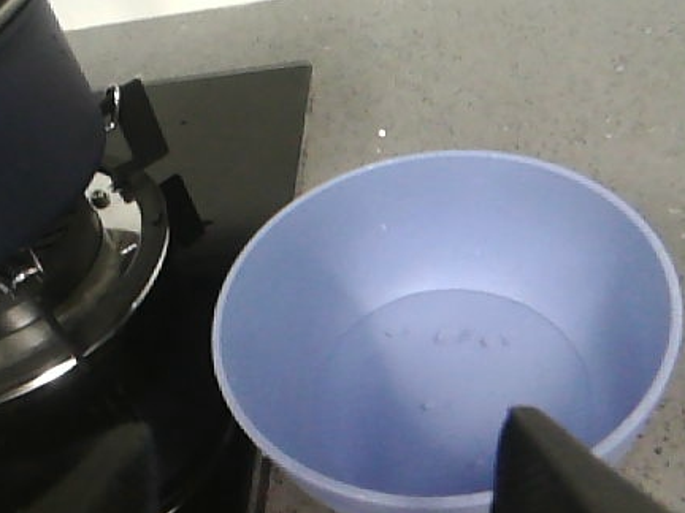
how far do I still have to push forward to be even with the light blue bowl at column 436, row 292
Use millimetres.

about 210 millimetres

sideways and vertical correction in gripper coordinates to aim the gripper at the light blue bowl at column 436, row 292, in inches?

right 1.9 inches / down 2.3 inches

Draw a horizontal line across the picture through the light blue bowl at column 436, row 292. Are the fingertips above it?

no

